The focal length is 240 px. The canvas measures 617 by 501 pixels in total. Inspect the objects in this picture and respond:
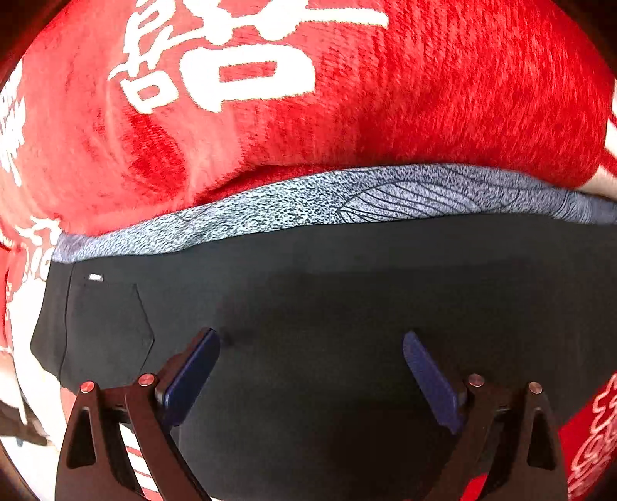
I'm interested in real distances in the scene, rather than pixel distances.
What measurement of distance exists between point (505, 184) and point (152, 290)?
0.25 meters

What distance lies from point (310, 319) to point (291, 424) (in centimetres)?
5.6

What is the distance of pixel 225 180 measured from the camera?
5.15 inches

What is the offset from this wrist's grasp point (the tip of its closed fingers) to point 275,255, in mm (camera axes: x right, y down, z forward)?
(-19, -38, 3)

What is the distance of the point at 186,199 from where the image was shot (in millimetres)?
144

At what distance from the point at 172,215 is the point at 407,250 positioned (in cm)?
14.9

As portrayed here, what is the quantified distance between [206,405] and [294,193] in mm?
130

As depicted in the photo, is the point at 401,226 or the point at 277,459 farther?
the point at 401,226

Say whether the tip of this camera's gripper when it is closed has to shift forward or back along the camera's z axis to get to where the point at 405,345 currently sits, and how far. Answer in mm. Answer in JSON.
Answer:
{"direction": "back", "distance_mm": 30}

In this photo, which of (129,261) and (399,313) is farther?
(129,261)

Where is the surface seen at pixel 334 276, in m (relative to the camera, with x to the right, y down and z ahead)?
(0.013, 0.008, 0.123)

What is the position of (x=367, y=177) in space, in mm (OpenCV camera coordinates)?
(31, -44, 118)

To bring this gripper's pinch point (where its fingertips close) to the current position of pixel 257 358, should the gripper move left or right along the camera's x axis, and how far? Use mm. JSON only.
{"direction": "left", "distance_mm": 27}

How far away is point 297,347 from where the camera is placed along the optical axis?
114mm

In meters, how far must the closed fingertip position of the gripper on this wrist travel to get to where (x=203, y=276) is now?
0.07

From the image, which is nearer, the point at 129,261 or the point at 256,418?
the point at 256,418

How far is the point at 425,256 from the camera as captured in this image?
117mm

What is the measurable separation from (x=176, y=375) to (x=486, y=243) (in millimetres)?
169

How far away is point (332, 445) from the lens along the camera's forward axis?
0.09 meters

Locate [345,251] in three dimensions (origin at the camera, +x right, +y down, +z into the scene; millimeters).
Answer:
(19, -5, 127)

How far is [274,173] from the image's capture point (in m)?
0.13

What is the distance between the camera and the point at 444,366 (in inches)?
2.89

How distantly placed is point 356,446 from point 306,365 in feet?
0.16

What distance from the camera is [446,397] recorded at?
0.06m

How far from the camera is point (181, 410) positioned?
0.07m
